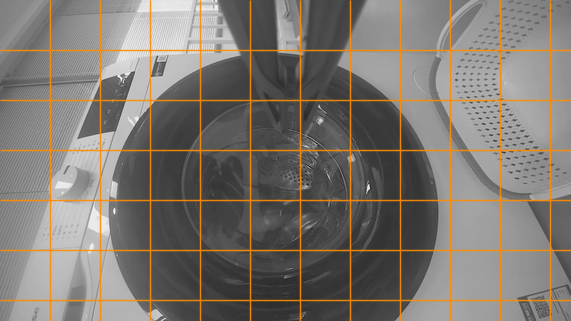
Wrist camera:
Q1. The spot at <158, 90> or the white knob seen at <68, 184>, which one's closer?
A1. white knob seen at <68, 184>

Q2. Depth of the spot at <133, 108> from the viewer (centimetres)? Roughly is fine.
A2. 39

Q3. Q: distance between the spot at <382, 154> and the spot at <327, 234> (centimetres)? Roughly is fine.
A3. 17

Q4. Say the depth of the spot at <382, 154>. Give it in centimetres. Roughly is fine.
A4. 38

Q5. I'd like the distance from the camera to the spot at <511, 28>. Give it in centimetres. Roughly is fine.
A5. 34

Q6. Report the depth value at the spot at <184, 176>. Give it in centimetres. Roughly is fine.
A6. 36

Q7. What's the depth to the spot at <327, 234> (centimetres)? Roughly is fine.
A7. 35

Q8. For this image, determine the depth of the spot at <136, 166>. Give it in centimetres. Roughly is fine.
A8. 33

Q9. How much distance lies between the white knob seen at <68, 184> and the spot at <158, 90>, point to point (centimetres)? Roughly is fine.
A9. 21

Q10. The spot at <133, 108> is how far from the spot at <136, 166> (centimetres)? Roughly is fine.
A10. 13

